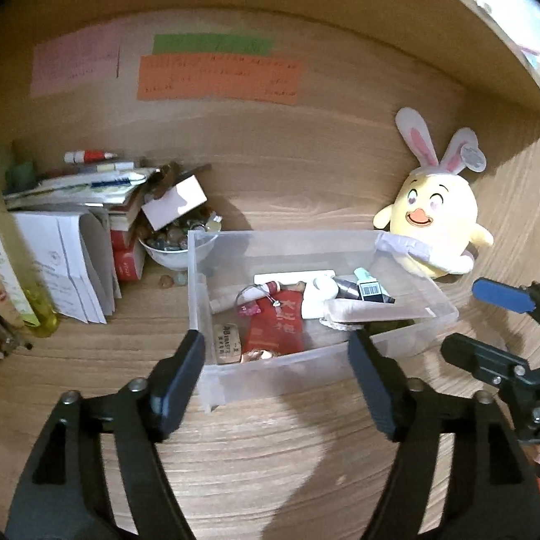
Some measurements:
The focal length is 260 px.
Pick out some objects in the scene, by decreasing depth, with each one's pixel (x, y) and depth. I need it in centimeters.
1. yellow plush toy: [434, 212], 31.2 cm
2. clear plastic bin: [219, 263], 28.8 cm
3. white bowl: [175, 260], 27.9 cm
4. pink sticky note: [187, 194], 26.6 cm
5. red book: [129, 261], 25.6 cm
6. red packet: [279, 330], 24.8 cm
7. orange sticky note: [184, 75], 23.1 cm

